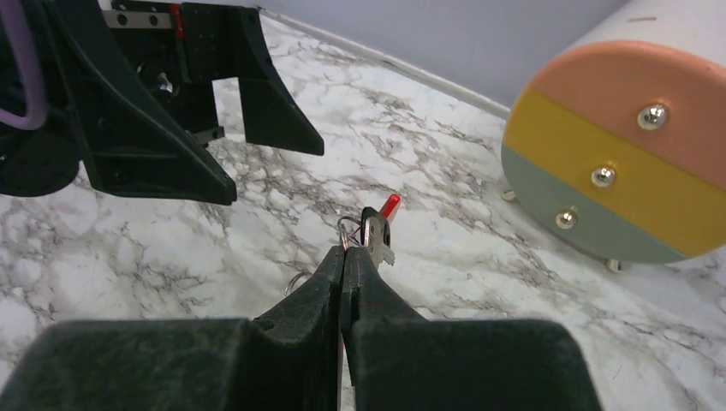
Q1. What depth would a depth sensor at the camera report for the spot at pixel [689, 195]?
(A) 60.5 centimetres
(B) 213.2 centimetres
(C) 113.6 centimetres
(D) 32.3 centimetres
A1. D

Q2. Camera distance of the spot at pixel [200, 21]?
(A) 8.2 centimetres
(B) 24.7 centimetres
(C) 14.3 centimetres
(D) 42.8 centimetres
A2. B

Q3. Depth of the spot at pixel [655, 174] from the viewer?
(A) 104.1 centimetres
(B) 33.2 centimetres
(C) 58.8 centimetres
(D) 184.2 centimetres
A3. B

